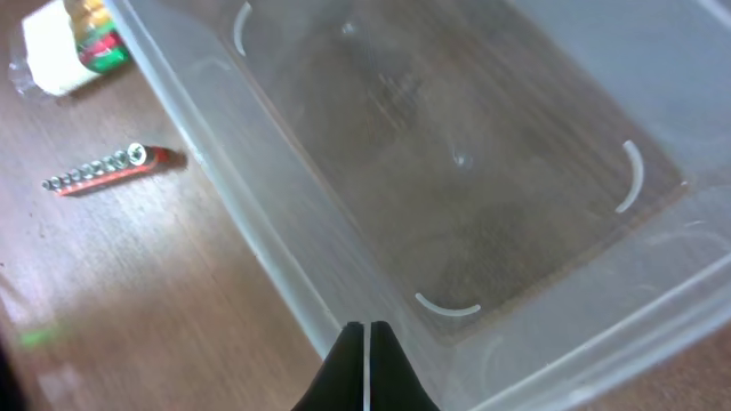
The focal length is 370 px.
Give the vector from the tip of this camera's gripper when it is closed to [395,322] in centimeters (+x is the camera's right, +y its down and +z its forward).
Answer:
(2.1, 4.0, 13.8)

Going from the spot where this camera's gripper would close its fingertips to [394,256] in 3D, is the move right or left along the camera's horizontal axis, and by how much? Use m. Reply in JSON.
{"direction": "right", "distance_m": 0.021}

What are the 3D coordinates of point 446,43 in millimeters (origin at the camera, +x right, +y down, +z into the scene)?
(53, -102, 235)

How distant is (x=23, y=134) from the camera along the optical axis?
1.180 feet

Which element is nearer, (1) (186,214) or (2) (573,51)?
(2) (573,51)

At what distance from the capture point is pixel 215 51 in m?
0.283

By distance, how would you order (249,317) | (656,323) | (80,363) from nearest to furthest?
1. (656,323)
2. (249,317)
3. (80,363)

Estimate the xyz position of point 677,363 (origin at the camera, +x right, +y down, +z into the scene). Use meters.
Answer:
(0.162, 0.082, 0.189)

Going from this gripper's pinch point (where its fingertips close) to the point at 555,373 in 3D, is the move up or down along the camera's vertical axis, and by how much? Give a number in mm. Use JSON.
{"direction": "down", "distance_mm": 60}

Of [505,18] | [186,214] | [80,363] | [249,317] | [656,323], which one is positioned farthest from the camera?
[80,363]

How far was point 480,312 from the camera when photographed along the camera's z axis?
22.0 centimetres

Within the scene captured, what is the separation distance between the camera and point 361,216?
0.809 ft

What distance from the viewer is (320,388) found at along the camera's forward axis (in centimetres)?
6.2

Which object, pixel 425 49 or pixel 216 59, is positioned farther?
pixel 216 59

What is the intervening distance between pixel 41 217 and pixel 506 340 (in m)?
0.413

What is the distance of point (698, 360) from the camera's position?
0.187m

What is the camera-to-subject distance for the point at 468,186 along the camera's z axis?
0.743ft

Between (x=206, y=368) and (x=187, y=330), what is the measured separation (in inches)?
1.26

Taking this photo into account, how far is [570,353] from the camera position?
0.669 ft

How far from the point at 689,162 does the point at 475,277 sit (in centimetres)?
12.7

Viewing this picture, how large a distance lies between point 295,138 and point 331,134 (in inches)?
1.12

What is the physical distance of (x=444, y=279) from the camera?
22.8 centimetres

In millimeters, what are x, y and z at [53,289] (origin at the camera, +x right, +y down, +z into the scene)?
(-283, 78, 336)

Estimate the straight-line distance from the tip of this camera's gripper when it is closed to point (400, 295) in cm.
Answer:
14.5

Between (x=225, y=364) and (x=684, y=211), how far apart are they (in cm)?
30.5

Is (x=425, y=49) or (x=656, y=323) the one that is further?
(x=425, y=49)

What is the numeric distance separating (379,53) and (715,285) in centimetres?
22.8
